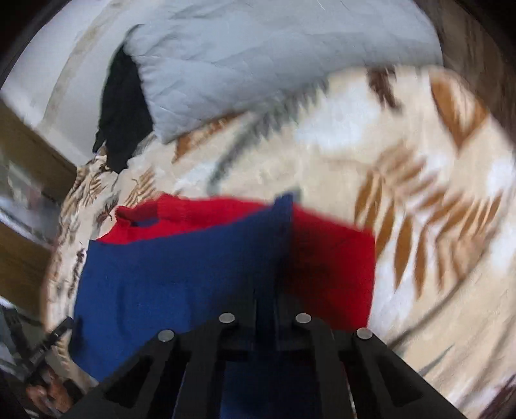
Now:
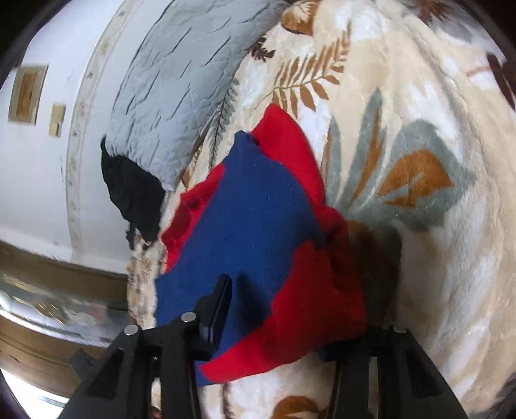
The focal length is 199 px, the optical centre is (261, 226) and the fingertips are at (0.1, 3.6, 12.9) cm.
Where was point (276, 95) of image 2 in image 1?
[370, 185]
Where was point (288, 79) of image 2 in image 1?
[399, 179]
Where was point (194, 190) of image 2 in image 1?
[179, 201]
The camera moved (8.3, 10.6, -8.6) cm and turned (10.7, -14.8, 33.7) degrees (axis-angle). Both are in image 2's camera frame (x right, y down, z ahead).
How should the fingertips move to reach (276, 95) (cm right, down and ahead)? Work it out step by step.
Match in image 1: (370, 185)
Lens distortion: significant, but it mostly cancels in the depth
Corrected for the turn = (370, 185) rotated by (-10.7, 14.8, -33.7) degrees = (399, 142)
Parallax in x = 399 − 276 = 123 px
Pixels from centre = 399 − 261 = 138 px
Depth = (focal length × move right − pixels from centre × move ahead) ÷ parallax = (199 × 8.3 − 138 × (-8.6)) ÷ 123 = (1651.7 − (-1186.8)) ÷ 123 = 2838.5 ÷ 123 = 23.1 cm
Right of the camera ≈ 2.1 cm
Down from the camera ≈ -18.0 cm
Offset = (right, down, depth) − fingertips = (2.1, -18.0, 23.1) − (0.1, 3.6, 12.9) = (2.0, -21.6, 10.2) cm
Is that point where the fingertips would close? no
